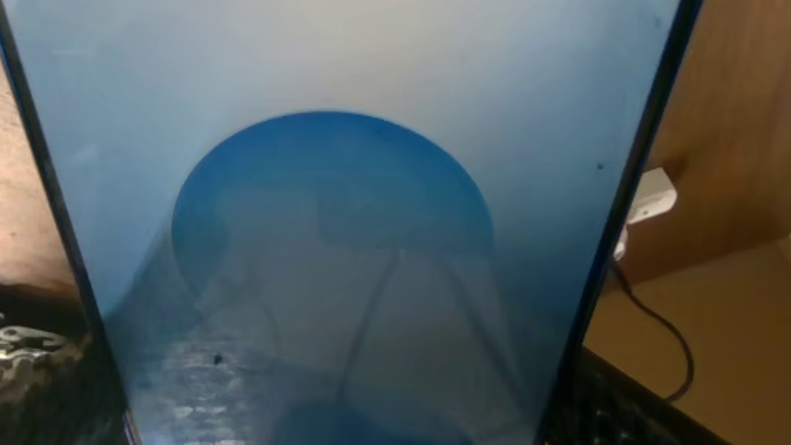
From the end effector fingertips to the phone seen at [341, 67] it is 2.2 in.
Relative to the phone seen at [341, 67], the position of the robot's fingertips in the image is lower.
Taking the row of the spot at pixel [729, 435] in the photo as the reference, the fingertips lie above it.
